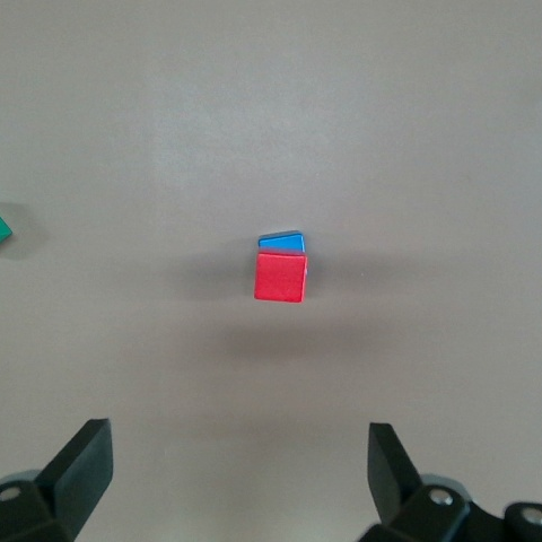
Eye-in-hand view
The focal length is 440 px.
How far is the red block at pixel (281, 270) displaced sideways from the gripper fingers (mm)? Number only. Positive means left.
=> -22
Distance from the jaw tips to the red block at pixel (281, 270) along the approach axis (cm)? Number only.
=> 27.8
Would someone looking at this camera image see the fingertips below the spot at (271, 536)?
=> no
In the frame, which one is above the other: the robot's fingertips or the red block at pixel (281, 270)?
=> the red block at pixel (281, 270)
